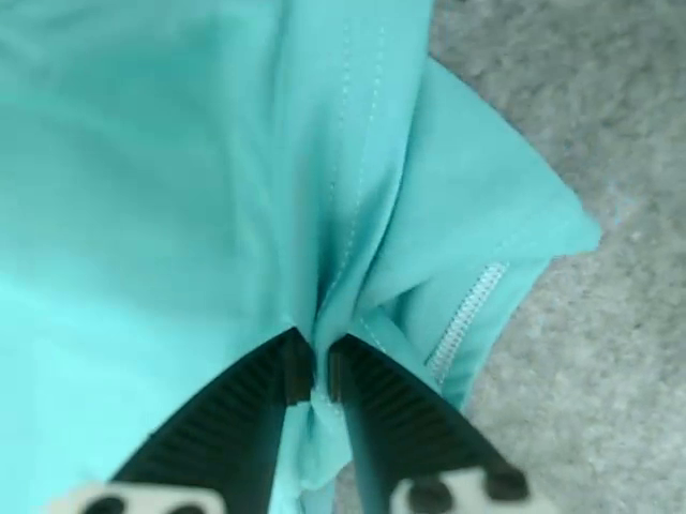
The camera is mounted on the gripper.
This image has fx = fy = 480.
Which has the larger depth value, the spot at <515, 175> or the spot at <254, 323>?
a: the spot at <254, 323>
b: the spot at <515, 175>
a

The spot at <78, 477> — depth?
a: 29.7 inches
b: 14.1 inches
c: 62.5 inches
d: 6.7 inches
d

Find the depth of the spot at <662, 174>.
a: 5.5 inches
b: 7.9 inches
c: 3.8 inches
a

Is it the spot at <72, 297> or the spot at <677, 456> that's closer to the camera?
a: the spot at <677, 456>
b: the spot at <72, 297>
b

